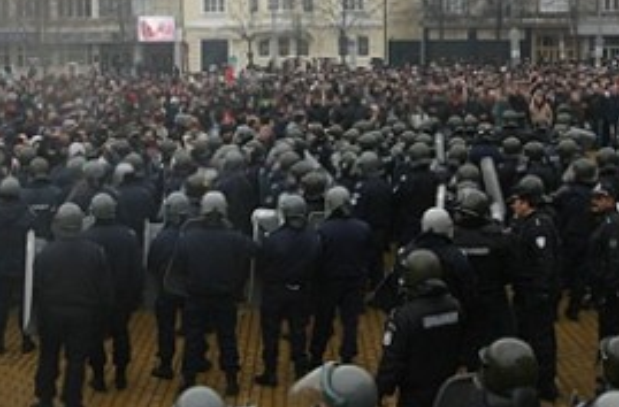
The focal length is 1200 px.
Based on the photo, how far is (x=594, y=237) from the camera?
36.6ft

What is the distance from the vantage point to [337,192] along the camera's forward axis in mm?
11401

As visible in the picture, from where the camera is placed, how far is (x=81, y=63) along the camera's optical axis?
7323 cm

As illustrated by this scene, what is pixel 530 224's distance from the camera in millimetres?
10910

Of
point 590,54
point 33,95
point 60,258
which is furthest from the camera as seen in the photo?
point 590,54

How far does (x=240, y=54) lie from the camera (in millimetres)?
71600

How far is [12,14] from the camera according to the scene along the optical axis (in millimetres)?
71627

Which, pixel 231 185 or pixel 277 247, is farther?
pixel 231 185

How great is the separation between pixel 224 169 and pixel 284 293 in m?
3.73

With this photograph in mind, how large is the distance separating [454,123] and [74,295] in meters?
12.1

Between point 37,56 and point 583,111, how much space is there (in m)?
52.6

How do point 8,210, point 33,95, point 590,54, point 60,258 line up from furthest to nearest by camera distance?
point 590,54 → point 33,95 → point 8,210 → point 60,258

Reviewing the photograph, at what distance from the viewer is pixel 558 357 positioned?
1291cm

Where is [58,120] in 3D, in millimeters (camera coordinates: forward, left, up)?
(22828, 4850, 1602)

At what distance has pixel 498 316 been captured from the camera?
403 inches

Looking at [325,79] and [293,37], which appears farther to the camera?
[293,37]

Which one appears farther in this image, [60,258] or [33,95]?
[33,95]

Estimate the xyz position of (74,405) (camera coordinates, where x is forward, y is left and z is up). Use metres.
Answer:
(10.75, 2.13, -1.84)

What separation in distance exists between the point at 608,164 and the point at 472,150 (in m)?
2.88

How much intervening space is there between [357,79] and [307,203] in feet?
72.8

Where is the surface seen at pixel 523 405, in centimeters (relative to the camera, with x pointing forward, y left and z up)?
(571, -98, -93)

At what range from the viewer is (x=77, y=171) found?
1428 centimetres

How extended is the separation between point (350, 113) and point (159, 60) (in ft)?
168
